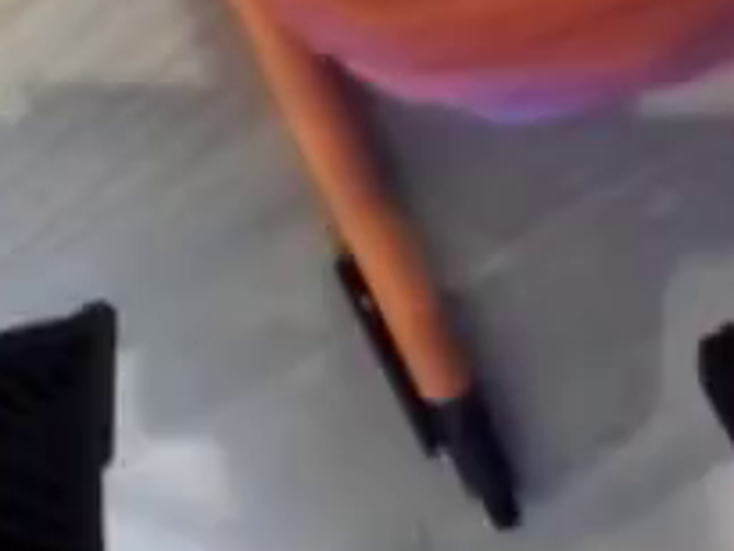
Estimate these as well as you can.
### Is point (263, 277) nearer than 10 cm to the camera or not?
no

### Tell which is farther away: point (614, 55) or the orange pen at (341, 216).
the orange pen at (341, 216)

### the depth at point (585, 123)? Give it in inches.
9.5 in

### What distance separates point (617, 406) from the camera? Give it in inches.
10.4 in

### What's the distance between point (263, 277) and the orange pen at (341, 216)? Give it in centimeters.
2.1 cm

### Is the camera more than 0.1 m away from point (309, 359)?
yes

